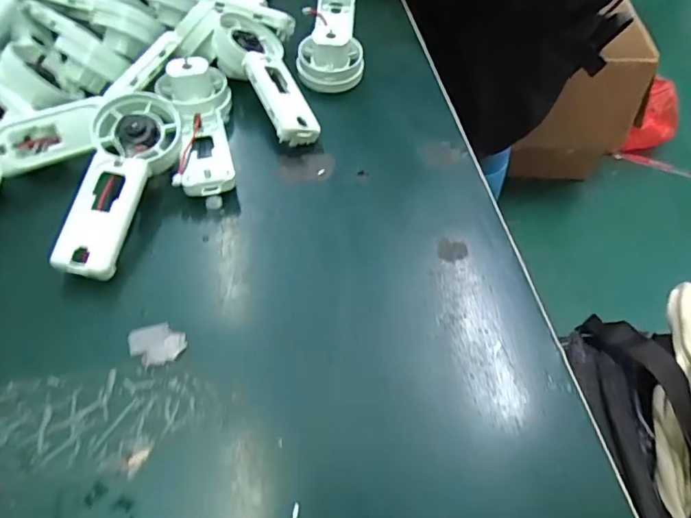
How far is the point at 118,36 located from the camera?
29.0 centimetres

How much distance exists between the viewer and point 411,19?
1.220 feet

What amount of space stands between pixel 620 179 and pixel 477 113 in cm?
88.9

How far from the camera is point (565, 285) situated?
1367 mm

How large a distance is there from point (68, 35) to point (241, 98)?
0.093 meters

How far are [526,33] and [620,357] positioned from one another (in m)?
0.353

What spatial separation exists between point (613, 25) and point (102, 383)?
73.7cm

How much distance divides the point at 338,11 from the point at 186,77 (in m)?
0.142

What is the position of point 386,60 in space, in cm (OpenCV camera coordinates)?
(2.8, -13.2, 33.7)

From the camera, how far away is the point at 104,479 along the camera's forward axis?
0.578ft

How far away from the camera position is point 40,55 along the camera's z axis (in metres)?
0.279

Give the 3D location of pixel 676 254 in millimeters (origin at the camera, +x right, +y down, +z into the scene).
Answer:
(895, -12, 1372)

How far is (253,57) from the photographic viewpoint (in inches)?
11.04

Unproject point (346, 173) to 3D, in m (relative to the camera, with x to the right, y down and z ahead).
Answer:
(0.001, -0.046, 0.272)

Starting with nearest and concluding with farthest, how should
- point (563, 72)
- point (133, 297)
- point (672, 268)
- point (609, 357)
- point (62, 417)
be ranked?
point (62, 417) < point (133, 297) < point (609, 357) < point (563, 72) < point (672, 268)

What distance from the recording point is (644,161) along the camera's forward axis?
131.5cm

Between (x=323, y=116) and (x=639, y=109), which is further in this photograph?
(x=639, y=109)

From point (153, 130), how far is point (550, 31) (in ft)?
1.606

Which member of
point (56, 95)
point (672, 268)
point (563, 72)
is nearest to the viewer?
point (56, 95)

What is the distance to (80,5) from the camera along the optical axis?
11.73 inches

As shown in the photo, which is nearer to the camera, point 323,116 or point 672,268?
point 323,116

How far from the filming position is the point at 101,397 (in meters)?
0.193

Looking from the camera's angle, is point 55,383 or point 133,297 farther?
point 133,297
